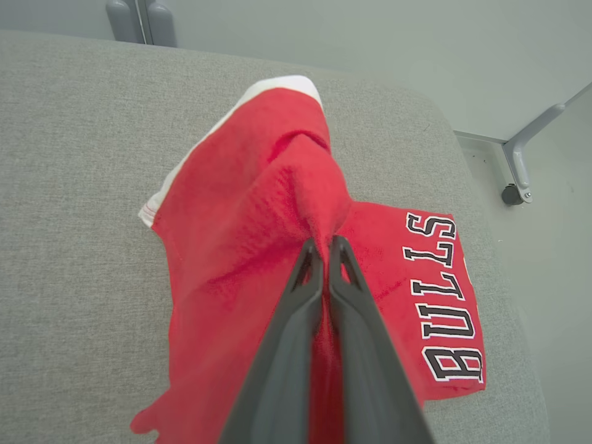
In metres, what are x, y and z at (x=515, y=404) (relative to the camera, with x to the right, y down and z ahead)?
(0.197, 0.165, 0.256)

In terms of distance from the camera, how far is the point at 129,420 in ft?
0.65

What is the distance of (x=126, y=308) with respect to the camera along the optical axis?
0.720 feet

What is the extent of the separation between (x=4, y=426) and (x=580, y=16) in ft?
3.38

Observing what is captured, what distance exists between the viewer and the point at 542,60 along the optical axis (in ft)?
2.20

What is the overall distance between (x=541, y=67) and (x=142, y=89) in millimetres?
882

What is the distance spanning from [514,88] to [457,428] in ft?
2.80

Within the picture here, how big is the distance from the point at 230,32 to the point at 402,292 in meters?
0.59

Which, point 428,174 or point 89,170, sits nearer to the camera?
point 89,170

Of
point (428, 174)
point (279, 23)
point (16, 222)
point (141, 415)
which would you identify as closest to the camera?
point (141, 415)

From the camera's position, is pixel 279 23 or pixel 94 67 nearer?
pixel 94 67

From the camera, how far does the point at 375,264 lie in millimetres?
253

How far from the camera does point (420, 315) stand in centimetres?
24.5

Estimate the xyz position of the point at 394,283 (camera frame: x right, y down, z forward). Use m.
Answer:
(0.083, 0.052, 0.251)

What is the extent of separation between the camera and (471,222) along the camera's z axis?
0.33 meters

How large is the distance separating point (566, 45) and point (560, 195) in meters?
0.62

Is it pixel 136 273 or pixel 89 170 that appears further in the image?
pixel 89 170

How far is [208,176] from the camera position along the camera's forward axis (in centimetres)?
15.8

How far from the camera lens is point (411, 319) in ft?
0.79

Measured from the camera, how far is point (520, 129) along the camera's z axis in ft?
2.98

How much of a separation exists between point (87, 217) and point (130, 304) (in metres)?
0.07

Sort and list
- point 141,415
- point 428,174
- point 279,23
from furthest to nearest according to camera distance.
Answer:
point 279,23
point 428,174
point 141,415

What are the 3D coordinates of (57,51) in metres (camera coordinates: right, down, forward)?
(-0.237, -0.169, 0.304)
